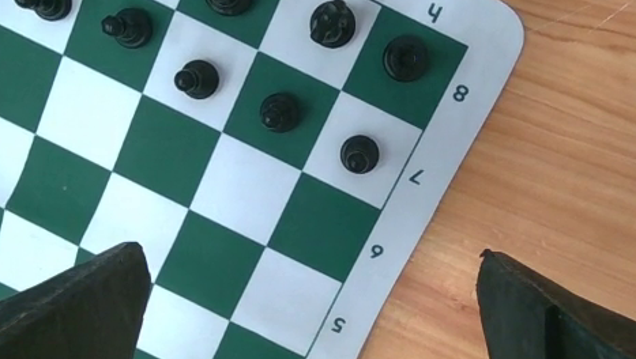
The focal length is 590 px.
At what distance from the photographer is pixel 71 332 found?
0.106 metres

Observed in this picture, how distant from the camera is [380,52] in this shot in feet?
0.759

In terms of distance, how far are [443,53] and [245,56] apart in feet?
0.258

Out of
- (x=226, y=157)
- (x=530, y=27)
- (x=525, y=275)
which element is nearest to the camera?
(x=525, y=275)

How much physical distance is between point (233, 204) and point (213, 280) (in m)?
0.036

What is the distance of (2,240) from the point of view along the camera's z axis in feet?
0.876

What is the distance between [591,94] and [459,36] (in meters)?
0.057

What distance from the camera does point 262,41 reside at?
236 mm

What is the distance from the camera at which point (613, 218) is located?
235mm

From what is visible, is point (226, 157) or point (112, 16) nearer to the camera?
point (112, 16)

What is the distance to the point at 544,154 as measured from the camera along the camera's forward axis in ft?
0.765

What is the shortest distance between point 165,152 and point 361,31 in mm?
96

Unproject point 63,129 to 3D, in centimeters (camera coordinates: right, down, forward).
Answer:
(-10.9, -2.1, 25.3)

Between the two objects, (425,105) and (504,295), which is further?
(425,105)

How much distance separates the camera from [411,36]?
22.3cm

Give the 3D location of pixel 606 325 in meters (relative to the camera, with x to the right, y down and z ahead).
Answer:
(0.046, 0.023, 0.090)

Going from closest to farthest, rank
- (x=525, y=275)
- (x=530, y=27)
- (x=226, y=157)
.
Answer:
(x=525, y=275) < (x=530, y=27) < (x=226, y=157)

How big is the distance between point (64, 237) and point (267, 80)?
0.382 feet

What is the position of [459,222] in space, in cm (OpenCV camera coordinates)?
(5.9, 1.8, 24.3)

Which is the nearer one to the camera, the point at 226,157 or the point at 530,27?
the point at 530,27

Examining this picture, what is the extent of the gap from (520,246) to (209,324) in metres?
0.141

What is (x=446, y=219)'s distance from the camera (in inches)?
9.56

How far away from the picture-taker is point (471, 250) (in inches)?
9.63
